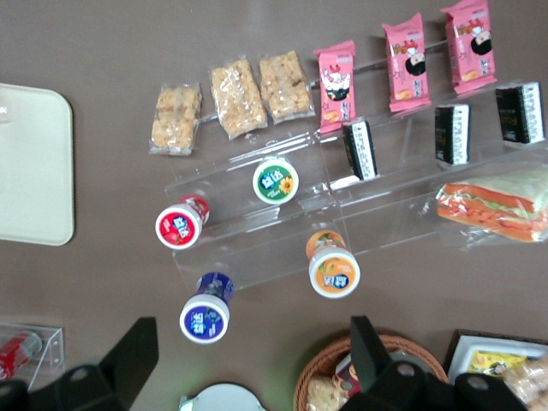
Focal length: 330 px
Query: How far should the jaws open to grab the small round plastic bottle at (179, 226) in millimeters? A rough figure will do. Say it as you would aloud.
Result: Fifty-three millimetres
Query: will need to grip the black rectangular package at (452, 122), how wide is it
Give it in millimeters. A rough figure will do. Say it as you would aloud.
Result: Forty-four millimetres
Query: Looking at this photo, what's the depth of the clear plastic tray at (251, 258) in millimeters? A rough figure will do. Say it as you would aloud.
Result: Five hundred ninety-eight millimetres
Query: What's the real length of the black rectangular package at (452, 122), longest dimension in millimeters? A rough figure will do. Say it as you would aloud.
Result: Seventy-five millimetres
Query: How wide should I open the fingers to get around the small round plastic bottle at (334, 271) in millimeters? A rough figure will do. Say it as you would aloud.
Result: Fifty millimetres
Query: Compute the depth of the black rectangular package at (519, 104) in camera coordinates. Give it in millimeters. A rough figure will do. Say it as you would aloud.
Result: Four hundred eighteen millimetres
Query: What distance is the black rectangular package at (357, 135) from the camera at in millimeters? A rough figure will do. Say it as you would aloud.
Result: Four hundred ten millimetres
